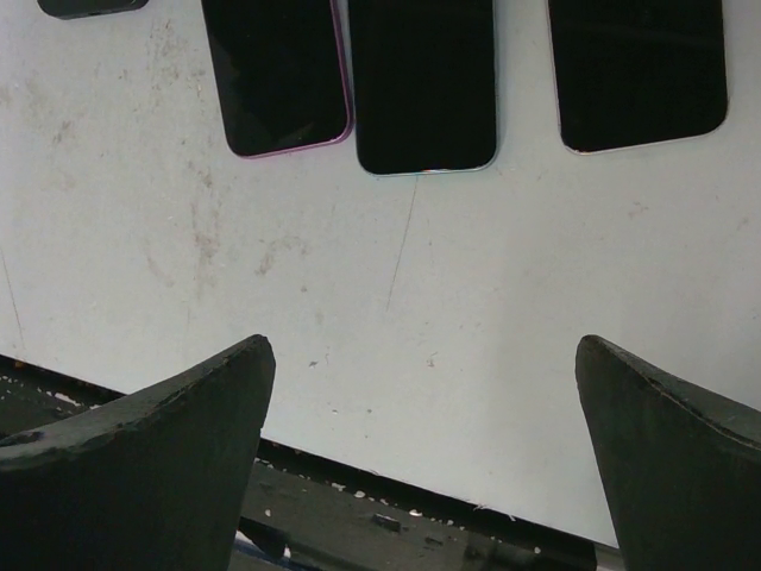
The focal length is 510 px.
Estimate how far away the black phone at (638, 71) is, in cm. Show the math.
Physical span ≈ 7.0 cm
Edges: (555, 77), (725, 66)
Span in the image = √((725 - 555)² + (77 - 66)²) = 170 px
Depth = focal length · physical span / span in the image = 510 · 7.0 / 170 = 21.0 cm
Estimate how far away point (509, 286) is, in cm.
25.4
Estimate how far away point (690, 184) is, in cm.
22.9
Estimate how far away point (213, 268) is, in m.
0.290
